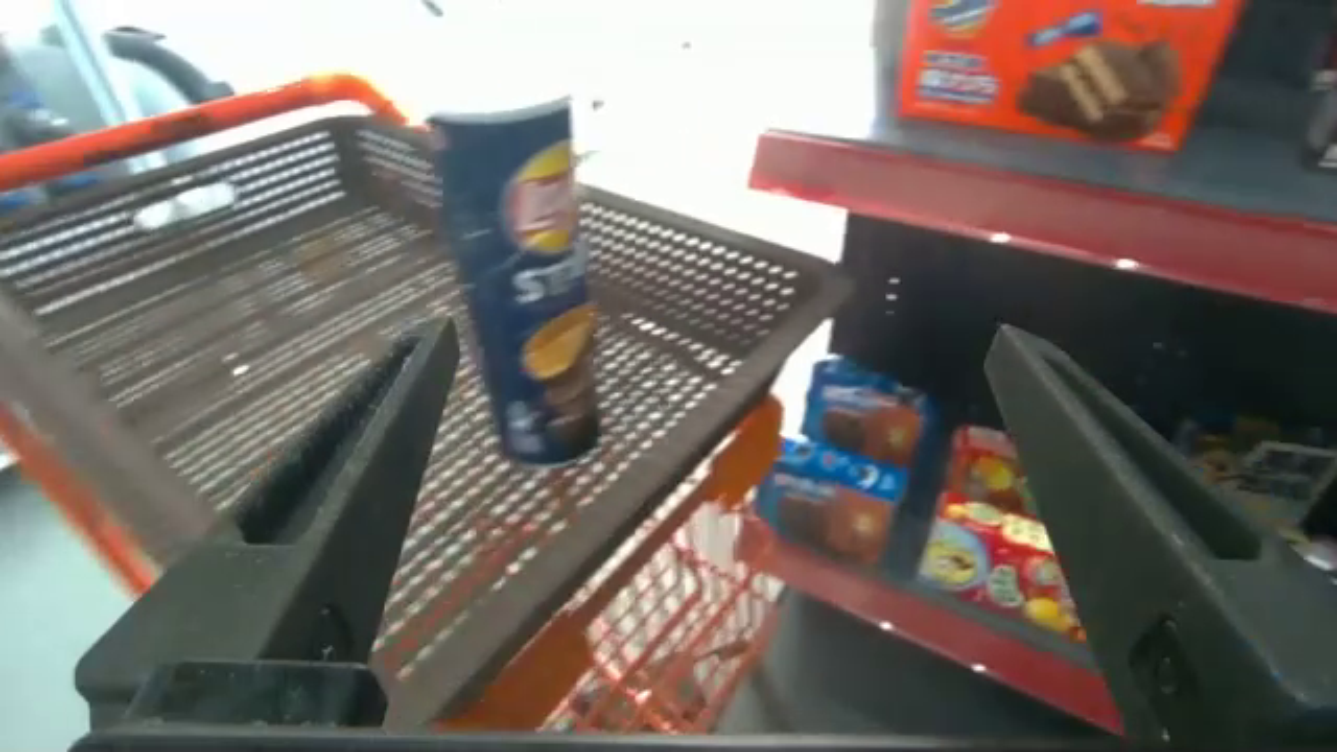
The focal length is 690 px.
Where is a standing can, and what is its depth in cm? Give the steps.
Location: (523, 272)
Edge pixels: (464, 293), (586, 278)
Size in the image = sqrt((586 - 464)**2 + (293 - 278)**2) = 123 px
Physical size ~ 5.5 cm
Depth = focal length * physical size / size in the image = 690 * 5.5 / 123 = 30.9 cm
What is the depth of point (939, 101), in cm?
45.5
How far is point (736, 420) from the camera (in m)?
0.337
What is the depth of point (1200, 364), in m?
0.605
